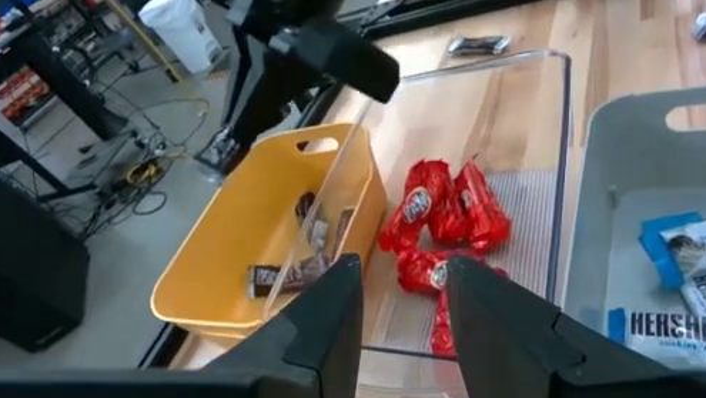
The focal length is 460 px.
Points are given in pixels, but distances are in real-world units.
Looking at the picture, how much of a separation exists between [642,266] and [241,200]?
0.33 meters

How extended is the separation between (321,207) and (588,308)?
0.25 m

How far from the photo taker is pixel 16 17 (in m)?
2.81

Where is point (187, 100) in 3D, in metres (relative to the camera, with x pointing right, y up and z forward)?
(-1.307, 0.779, 3.663)

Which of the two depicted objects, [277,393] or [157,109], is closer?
[277,393]

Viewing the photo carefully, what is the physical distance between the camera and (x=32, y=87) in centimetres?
432.9

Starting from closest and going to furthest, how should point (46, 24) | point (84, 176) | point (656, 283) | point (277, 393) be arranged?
point (277, 393) → point (656, 283) → point (46, 24) → point (84, 176)

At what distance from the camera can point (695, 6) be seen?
0.43 metres

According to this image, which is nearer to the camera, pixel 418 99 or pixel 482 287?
pixel 482 287

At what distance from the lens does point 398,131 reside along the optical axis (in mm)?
511

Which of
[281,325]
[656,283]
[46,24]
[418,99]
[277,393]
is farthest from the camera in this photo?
[46,24]

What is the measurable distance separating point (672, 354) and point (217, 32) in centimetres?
432.5

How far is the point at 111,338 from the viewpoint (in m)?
1.98

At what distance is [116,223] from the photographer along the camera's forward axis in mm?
2754

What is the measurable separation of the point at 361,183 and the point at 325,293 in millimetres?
350

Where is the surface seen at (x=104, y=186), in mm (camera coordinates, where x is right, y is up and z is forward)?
(-1629, 85, 3055)

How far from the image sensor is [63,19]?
4.60 m

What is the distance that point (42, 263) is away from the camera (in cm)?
217.4

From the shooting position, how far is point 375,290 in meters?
0.37

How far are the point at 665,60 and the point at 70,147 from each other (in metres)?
4.36

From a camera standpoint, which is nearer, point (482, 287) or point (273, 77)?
point (482, 287)

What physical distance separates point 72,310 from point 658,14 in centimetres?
243.4

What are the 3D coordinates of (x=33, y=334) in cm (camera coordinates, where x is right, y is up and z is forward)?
(-142.4, -60.4, 208.1)
